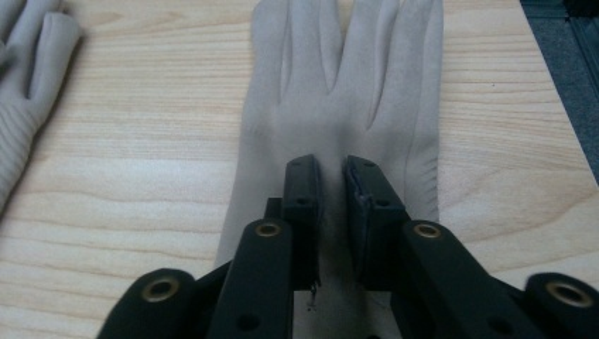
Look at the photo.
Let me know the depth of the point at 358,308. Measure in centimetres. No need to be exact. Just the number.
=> 8
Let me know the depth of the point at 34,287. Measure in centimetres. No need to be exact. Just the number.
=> 11
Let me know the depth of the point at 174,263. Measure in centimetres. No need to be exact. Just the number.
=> 11
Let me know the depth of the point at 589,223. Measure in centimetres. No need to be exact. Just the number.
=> 11
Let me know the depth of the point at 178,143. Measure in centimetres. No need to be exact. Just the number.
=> 14
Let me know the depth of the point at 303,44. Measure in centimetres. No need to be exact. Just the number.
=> 14
